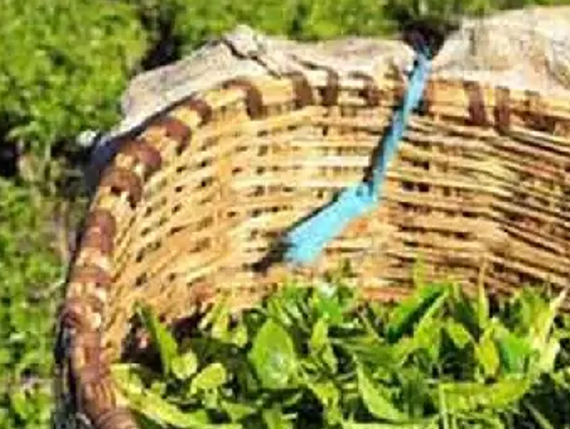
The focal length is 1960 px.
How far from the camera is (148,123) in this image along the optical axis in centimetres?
247

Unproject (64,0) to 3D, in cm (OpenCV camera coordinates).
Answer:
(-87, -85, 778)

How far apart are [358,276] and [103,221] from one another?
0.65 metres

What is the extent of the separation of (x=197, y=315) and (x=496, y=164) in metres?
0.43

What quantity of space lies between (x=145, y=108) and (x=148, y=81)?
111 mm

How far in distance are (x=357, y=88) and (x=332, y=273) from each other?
283 mm

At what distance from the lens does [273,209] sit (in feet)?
8.15

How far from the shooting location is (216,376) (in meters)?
2.22

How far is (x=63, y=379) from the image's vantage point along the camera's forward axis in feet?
6.12

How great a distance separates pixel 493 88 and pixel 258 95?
1.07 feet

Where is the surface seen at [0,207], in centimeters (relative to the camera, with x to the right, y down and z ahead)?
(-82, -2, 569)

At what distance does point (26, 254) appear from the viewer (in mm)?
5369

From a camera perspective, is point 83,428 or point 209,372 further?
point 209,372

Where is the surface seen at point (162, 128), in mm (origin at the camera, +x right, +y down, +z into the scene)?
(-137, -96, 2189)

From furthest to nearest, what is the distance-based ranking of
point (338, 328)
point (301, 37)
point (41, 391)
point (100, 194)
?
1. point (301, 37)
2. point (41, 391)
3. point (338, 328)
4. point (100, 194)

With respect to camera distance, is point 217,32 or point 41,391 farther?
point 217,32

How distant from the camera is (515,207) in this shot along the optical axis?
255 cm

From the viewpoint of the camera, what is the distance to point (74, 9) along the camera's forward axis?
7.57 metres

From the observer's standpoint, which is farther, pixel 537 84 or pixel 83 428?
pixel 537 84

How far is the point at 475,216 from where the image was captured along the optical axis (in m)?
2.57

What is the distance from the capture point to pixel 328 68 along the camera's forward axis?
260 centimetres

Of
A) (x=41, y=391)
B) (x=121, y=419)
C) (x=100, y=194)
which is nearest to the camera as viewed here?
(x=121, y=419)

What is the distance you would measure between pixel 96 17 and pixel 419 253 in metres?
5.01
